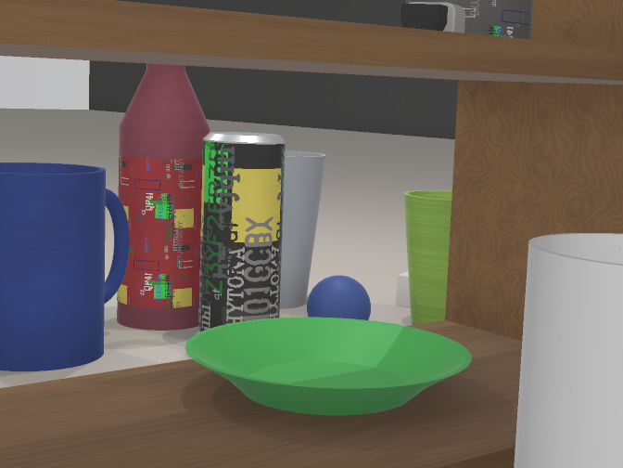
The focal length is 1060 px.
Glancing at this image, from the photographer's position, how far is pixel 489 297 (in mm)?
675

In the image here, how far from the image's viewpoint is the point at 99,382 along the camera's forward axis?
0.54 m

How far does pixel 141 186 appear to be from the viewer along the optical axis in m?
0.70

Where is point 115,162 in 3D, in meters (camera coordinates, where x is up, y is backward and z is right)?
(0.145, -2.142, -0.396)

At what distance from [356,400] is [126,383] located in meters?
0.12

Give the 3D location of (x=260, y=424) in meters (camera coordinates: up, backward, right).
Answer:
(-0.086, -0.476, -0.023)

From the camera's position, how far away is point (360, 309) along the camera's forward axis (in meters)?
0.69

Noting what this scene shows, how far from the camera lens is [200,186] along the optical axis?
2.342ft

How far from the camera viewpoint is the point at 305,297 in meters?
0.81

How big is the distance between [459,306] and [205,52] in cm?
39.9

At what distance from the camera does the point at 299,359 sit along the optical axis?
57.3 centimetres

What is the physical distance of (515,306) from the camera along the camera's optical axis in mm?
658

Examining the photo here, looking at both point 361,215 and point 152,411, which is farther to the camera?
point 361,215

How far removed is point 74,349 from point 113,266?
89 millimetres

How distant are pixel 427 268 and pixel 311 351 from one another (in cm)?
17.5

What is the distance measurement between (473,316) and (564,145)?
0.13m

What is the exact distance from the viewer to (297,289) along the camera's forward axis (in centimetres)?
79.7

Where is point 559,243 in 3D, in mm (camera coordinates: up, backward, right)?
(-4, -410, 97)

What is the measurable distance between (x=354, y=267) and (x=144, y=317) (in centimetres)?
31.7
